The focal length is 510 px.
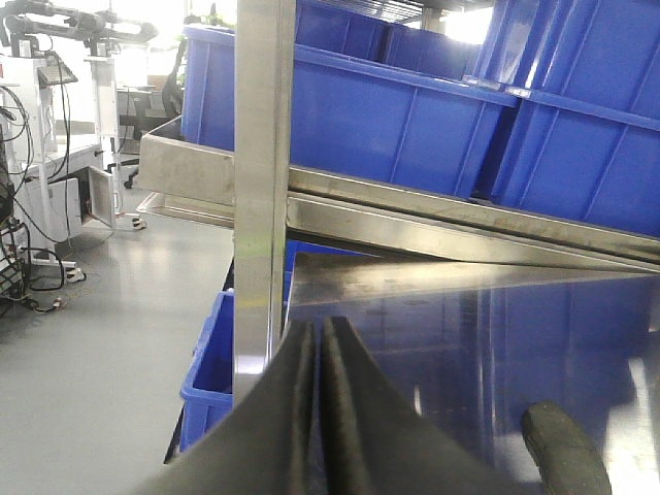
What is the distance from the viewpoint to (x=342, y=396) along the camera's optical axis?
3.36 inches

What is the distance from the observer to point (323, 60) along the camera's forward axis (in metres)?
0.681

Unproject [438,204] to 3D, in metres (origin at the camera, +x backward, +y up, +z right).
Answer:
(-0.676, 0.028, 0.163)

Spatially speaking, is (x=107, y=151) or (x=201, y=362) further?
(x=107, y=151)

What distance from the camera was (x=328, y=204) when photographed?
633mm

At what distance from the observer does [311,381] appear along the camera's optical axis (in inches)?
3.76

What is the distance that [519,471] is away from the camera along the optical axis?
32.3cm

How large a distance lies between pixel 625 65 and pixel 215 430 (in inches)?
30.23

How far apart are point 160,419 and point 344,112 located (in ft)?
3.845

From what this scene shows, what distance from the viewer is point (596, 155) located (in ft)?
2.323

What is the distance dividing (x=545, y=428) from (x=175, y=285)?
2129mm

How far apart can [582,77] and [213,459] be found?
2.447 feet

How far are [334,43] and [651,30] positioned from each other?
1099 mm

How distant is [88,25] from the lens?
168.0cm

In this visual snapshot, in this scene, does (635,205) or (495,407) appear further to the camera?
(635,205)

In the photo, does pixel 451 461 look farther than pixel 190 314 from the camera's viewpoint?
No

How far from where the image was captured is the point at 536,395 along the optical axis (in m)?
0.397

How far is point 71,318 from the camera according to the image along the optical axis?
6.563ft

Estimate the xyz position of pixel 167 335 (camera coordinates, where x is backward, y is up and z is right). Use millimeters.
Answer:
(-1924, -415, -564)

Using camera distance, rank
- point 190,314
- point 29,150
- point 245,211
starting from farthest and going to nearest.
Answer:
point 190,314
point 29,150
point 245,211

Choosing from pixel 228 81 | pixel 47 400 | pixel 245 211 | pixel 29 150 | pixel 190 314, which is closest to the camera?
pixel 245 211

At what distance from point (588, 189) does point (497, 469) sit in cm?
52.8

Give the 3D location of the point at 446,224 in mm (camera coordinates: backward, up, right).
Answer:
(-661, 2, 169)
